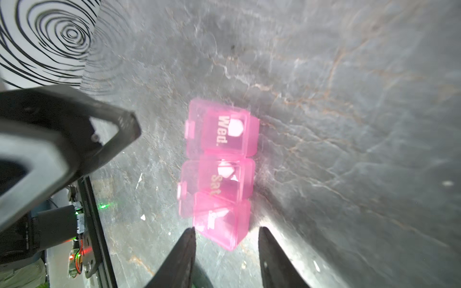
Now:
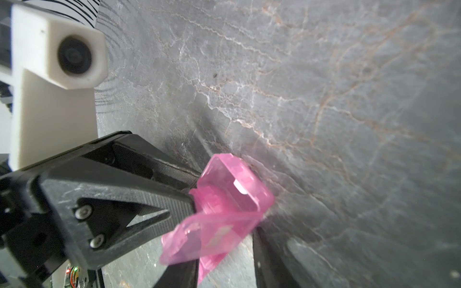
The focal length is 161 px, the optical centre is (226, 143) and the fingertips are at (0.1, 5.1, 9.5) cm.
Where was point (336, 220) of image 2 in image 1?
[348, 157]
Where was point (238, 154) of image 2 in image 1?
[256, 116]
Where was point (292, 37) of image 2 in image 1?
[308, 5]
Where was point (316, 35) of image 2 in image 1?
[330, 2]
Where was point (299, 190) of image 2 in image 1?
[315, 138]
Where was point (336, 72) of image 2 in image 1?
[348, 32]
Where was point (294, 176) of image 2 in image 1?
[310, 126]
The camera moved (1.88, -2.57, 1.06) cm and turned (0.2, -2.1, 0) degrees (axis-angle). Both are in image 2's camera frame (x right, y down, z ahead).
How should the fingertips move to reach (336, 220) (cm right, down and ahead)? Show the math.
Same point in image 1: (348, 157)
Lens distortion: small
With the camera's turn undone = (348, 157) rotated by (-0.2, 2.1, 0) degrees = (358, 158)
Disparity in y = 158 − 220 = -62 px
Pixels from centre = 158 − 143 = 15 px
Depth = (focal length × move down − pixels from centre × move ahead) / disparity = (161 × (-2.57) − 15 × 1.06) / (-62) = (-413.77 − 15.9) / (-62) = -429.67 / (-62) = 6.9 cm
Right of the camera ≈ 4.8 cm
Down from the camera ≈ 3.1 cm
From the fingertips = (right, down, depth) − fingertips = (4.8, 3.1, 6.9) − (0.1, 5.1, 9.5) = (4.7, -2.0, -2.6) cm
Between the fingers? no
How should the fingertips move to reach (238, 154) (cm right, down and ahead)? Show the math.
Same point in image 1: (256, 116)
Lens distortion: small
With the camera's turn undone = (256, 116) rotated by (-0.2, 2.1, 0) degrees = (262, 116)
Disparity in y = 116 − 154 = -38 px
Pixels from centre = 116 − 143 = -27 px
Depth = (focal length × move down − pixels from centre × move ahead) / disparity = (161 × (-2.57) − (-27) × 1.06) / (-38) = (-413.77 − (-28.62)) / (-38) = -385.15 / (-38) = 10.1 cm
Right of the camera = (x − centre x) × depth / focal length = (238 − 226) × 10.1 / 161 = 0.8 cm
Down from the camera = (y − centre y) × depth / focal length = (154 − 143) × 10.1 / 161 = 0.7 cm
From the fingertips = (right, down, depth) − fingertips = (0.8, 0.7, 10.1) − (0.1, 5.1, 9.5) = (0.7, -4.4, 0.6) cm
Between the fingers? no
